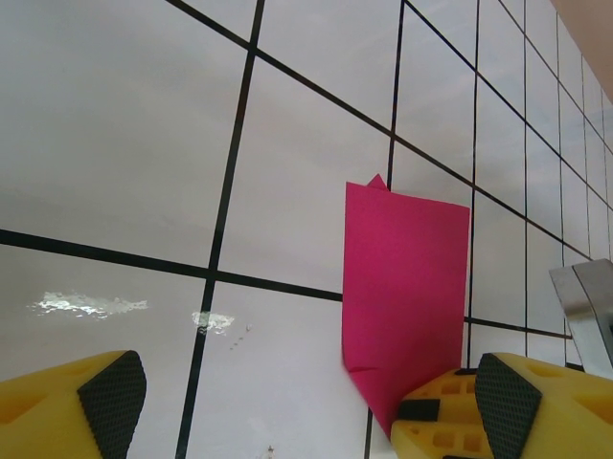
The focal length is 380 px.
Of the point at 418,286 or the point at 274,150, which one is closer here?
the point at 274,150

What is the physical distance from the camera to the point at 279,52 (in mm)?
175

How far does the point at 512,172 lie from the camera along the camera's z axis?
1.107ft

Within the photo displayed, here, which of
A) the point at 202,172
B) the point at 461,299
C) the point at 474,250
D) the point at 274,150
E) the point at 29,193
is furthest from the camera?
the point at 474,250

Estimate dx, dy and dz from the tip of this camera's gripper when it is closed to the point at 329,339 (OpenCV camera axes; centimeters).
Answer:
(1.0, 1.7, 8.6)

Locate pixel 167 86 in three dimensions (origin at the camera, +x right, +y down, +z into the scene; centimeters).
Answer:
(-5.1, -5.4, 14.0)

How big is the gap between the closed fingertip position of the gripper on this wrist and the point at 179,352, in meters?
0.061

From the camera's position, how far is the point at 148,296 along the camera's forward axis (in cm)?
12.9

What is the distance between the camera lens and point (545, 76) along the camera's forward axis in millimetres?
420

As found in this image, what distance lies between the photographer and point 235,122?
15.7cm

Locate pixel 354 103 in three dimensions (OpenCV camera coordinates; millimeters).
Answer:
(27, -70, 207)

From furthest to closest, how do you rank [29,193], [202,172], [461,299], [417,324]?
[461,299], [417,324], [202,172], [29,193]

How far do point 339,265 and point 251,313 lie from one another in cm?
5.4

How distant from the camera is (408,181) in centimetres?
23.2

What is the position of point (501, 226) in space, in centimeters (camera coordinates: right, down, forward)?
(16.3, -0.5, 31.3)

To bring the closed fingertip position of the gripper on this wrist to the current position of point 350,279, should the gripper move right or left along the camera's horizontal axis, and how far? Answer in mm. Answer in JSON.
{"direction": "right", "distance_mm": 21}

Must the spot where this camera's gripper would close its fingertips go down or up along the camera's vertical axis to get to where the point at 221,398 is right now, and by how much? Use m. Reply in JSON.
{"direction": "down", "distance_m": 0.029}

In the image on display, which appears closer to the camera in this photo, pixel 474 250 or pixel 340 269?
pixel 340 269

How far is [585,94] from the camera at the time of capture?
1.735 feet

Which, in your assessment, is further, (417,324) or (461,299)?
(461,299)

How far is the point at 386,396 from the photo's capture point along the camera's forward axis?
7.90 inches

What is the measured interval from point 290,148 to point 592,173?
0.526 meters

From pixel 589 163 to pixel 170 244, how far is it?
58.4 cm

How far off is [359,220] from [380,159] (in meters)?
0.042

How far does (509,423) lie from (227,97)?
0.144 metres

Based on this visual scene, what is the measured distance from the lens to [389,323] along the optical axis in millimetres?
208

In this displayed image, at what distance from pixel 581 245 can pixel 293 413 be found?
0.453 meters
